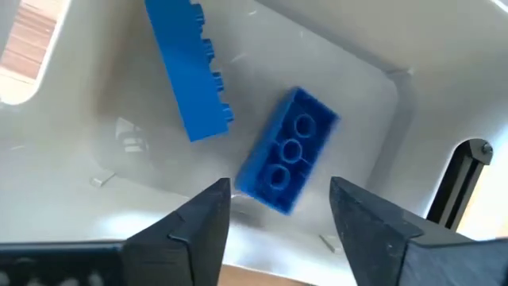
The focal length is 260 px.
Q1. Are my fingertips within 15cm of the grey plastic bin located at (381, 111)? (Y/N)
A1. Y

